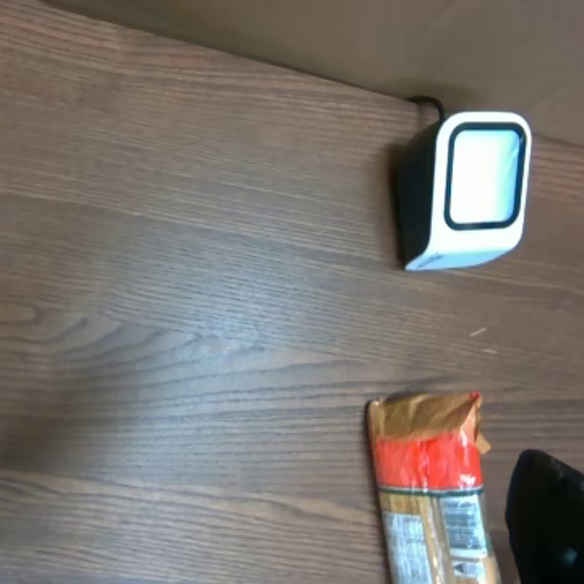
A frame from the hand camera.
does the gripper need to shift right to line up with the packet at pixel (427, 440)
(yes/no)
yes
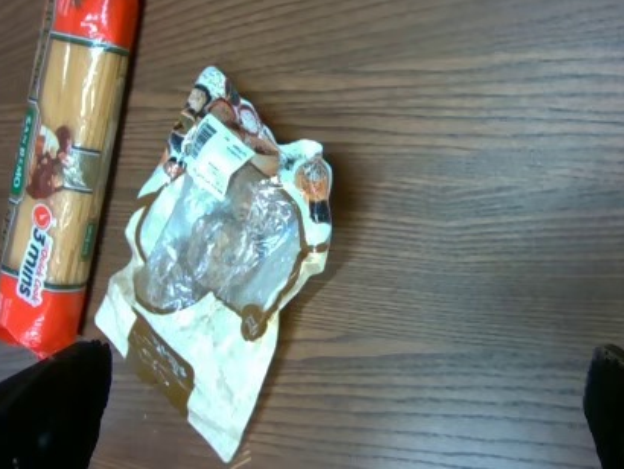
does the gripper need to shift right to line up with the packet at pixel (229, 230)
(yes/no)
no
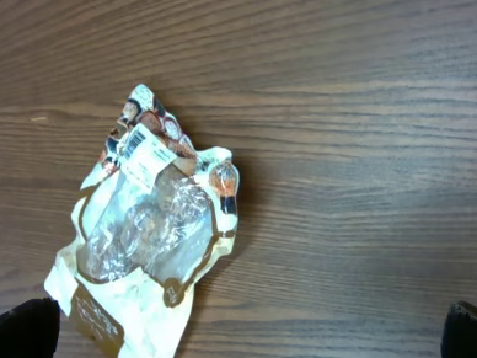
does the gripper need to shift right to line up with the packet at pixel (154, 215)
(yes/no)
no
